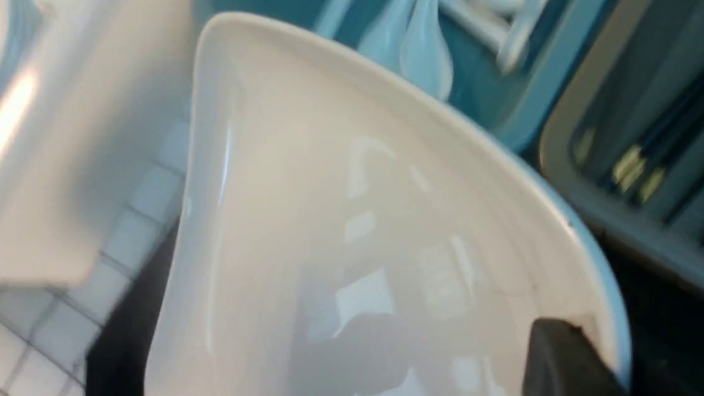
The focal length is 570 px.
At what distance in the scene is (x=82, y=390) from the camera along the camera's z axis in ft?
1.337

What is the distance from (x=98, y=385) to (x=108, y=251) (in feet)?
0.322

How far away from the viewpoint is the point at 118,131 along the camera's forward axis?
0.397 metres

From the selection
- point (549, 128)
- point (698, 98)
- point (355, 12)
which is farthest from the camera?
point (355, 12)

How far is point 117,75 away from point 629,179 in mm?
330

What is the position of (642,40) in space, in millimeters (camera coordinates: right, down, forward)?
(176, -95, 343)

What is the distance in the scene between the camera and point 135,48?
0.372m

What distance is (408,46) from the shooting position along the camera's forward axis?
0.407 meters

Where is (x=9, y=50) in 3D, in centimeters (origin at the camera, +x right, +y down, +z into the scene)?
(-21.4, -9.2, 36.6)

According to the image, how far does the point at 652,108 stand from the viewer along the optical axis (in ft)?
1.202

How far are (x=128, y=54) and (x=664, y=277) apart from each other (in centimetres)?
35.7

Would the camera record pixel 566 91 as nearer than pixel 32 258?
Yes

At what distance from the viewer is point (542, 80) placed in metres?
0.299

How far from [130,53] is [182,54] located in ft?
0.198

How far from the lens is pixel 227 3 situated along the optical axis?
37.8 cm

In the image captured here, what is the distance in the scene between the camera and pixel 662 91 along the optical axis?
0.367 meters

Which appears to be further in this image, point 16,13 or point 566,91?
point 16,13

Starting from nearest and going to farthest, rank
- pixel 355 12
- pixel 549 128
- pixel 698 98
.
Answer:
1. pixel 549 128
2. pixel 698 98
3. pixel 355 12

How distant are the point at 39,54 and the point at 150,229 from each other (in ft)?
0.510

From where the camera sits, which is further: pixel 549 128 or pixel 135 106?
pixel 135 106

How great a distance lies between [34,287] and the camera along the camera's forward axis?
17.41 inches

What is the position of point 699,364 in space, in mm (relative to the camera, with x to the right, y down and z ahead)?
(197, 94, 316)

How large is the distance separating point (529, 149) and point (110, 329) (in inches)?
12.09
